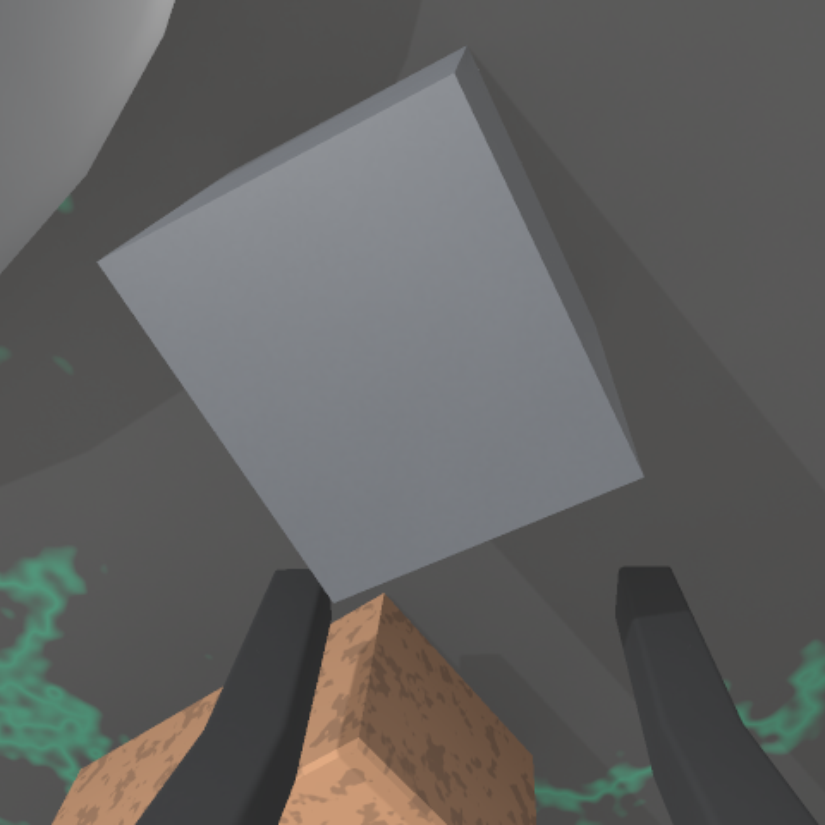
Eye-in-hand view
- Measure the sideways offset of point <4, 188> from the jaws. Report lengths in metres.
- Left by 0.059 metres.
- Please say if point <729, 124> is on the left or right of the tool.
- Right.
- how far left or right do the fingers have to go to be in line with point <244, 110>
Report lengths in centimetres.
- Left by 3.1 centimetres.
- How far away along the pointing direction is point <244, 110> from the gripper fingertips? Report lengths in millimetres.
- 23 millimetres.
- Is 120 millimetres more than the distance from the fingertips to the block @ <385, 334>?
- Yes.
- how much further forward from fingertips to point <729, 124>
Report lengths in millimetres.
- 21 millimetres.
